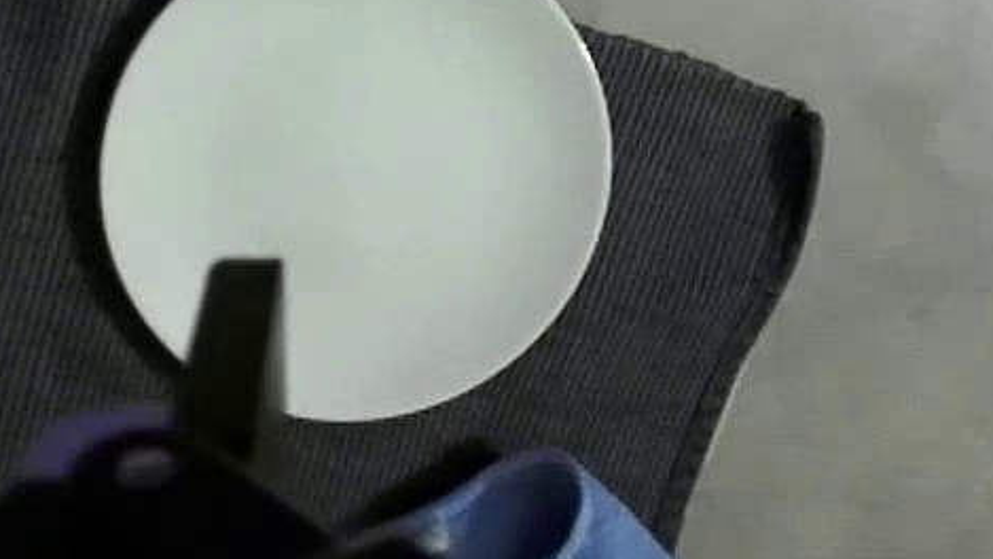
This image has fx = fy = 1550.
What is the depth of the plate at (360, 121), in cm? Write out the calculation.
Actual span ≈ 13.9 cm
Edges: (138, 47), (578, 279)
Span in the image = √((578 - 138)² + (279 - 47)²) = 497 px
Distance = focal length · actual span / span in the image = 1550 · 13.9 / 497 = 43.4 cm
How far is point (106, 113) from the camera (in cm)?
41.5
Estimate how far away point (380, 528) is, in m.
0.45
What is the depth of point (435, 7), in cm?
42.1
